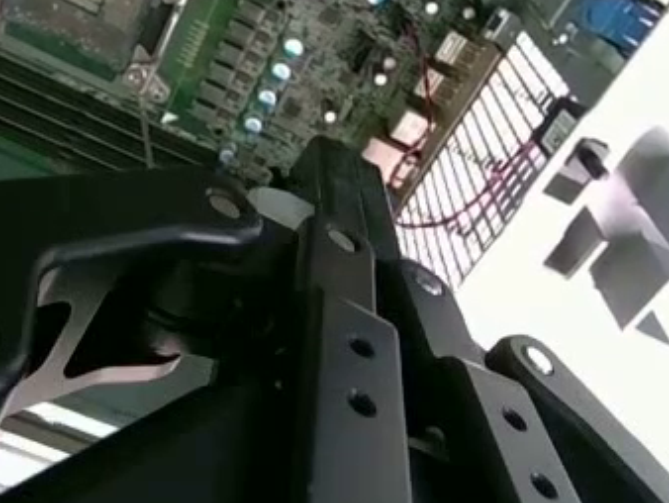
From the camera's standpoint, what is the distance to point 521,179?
232 mm

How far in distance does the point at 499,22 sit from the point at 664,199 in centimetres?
13.8

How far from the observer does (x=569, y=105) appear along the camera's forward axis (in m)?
0.220

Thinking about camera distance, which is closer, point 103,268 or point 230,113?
point 103,268

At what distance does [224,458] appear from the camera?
7.7 cm

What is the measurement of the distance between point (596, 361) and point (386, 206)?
0.367m

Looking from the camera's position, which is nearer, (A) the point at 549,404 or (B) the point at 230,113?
(A) the point at 549,404

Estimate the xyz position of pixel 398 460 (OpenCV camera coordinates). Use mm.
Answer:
(6, 20, 78)

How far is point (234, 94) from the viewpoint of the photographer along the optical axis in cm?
35.5

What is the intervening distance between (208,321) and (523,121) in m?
0.187

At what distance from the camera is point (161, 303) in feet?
0.350

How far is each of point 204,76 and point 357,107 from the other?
0.071 m

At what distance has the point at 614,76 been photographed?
0.671 feet

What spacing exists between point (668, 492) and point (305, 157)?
0.280 feet

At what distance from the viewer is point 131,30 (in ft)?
1.105

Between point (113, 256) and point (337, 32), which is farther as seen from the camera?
point (337, 32)

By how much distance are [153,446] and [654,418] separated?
0.486 meters

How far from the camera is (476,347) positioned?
117 mm

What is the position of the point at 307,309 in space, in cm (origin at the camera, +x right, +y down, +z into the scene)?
(-0.3, 0.7, 9.5)

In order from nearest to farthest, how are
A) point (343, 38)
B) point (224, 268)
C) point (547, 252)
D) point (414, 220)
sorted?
point (224, 268) < point (547, 252) < point (414, 220) < point (343, 38)

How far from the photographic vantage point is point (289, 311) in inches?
4.00

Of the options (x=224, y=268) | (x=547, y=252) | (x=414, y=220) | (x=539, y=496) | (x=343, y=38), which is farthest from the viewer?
(x=343, y=38)

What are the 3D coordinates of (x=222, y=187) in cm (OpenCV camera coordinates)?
(-1.7, -1.0, 11.6)
